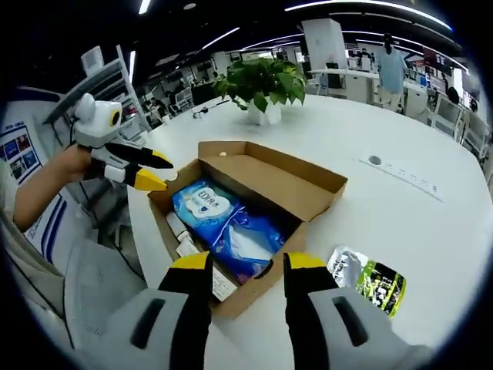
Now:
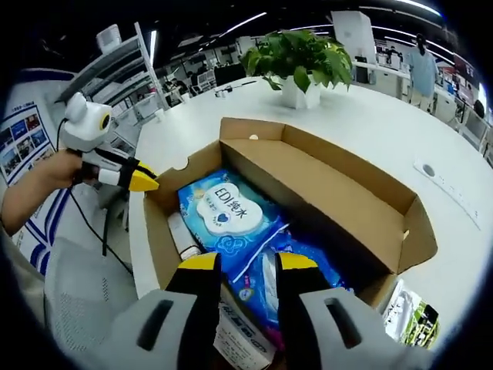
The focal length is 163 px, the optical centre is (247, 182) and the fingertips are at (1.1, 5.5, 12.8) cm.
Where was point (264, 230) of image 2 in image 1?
[230, 213]
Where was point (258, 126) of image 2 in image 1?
[226, 145]
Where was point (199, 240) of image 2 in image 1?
[189, 224]
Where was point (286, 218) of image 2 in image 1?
[243, 203]
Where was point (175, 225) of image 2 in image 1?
[171, 219]
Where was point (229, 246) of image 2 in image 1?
[209, 224]
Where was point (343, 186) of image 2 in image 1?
[285, 181]
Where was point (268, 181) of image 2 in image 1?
[233, 183]
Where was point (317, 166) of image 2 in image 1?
[269, 169]
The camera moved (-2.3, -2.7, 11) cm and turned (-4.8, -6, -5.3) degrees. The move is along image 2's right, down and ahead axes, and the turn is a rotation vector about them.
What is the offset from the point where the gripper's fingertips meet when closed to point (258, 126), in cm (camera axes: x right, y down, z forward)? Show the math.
Match in image 1: (226, 145)
Lens distortion: too large to triangulate
Depth by eye ≈ 29.9 cm
Right of the camera ≈ 2.1 cm
Down from the camera ≈ -10.8 cm
From the fingertips = (right, down, depth) - fingertips = (2.1, -10.8, 29.9) - (1.1, 5.5, 12.8) = (1.0, -16.3, 17.1) cm
Is that point where the fingertips would close? no
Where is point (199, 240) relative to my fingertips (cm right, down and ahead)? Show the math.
Match in image 1: (189, 224)
Lens distortion: small
Without the rotation = (189, 224) rotated by (4.8, 6, 5.3) degrees = (206, 204)
Disparity in y = 204 - 240 = -36 px
Pixels from centre = 204 - 182 = 22 px
Depth = (focal length * move down - pixels from centre * move ahead) / disparity = (163 * (-2.7) - 22 * 11) / (-36) = (-440.1 - 242) / (-36) = -682.1 / (-36) = 18.9 cm
Right of the camera ≈ -6.0 cm
Down from the camera ≈ 7.3 cm
From the fingertips = (right, down, depth) - fingertips = (-6.0, 7.3, 18.9) - (1.1, 5.5, 12.8) = (-7.1, 1.8, 6.1) cm
Is that point where the fingertips would close? no
